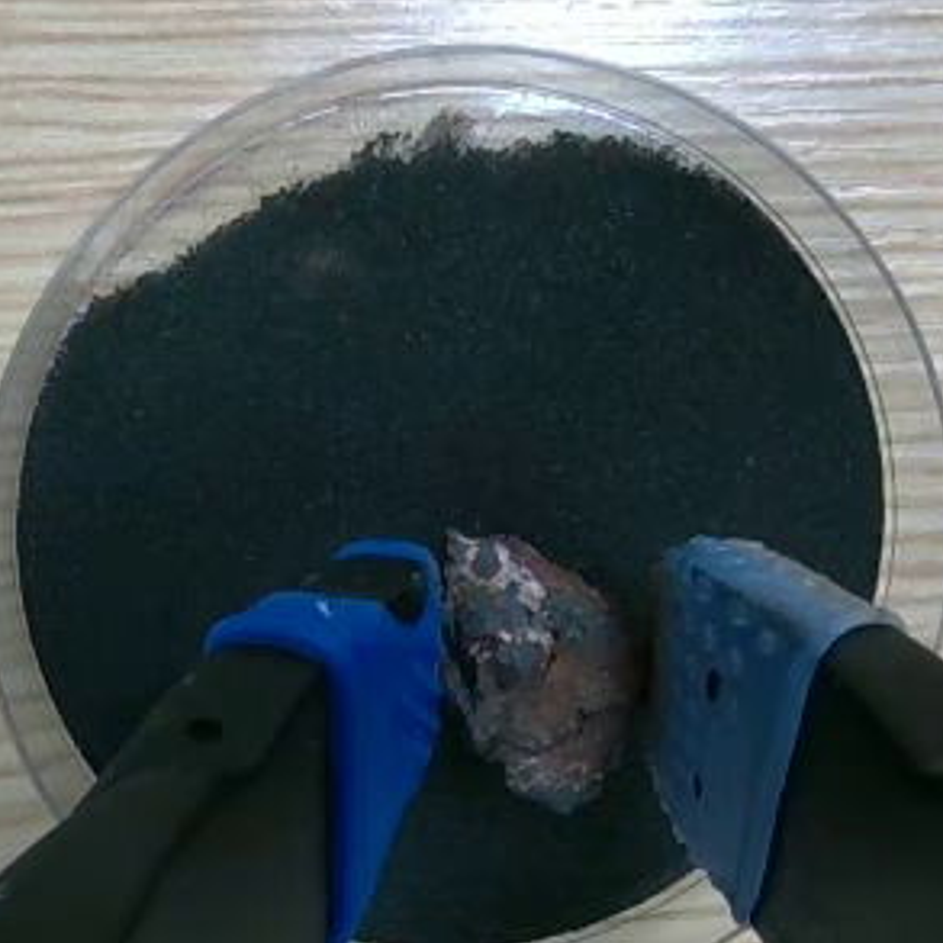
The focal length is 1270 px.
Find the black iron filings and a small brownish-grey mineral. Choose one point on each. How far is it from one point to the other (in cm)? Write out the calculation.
Black iron filings: pixel (461, 329), depth ≈ 12.0 cm
Small brownish-grey mineral: pixel (535, 661), depth ≈ 13.9 cm
Offset in the image plane ≈ 3.3 cm
Depth offset = 13.9 - 12.0 = 1.9 cm
Distance = √(offset in the image plane² + depth offset²) = √(3.3² + 1.9²) = 3.8 cm
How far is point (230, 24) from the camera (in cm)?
11.3
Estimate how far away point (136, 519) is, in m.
0.12
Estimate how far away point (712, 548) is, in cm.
13.6
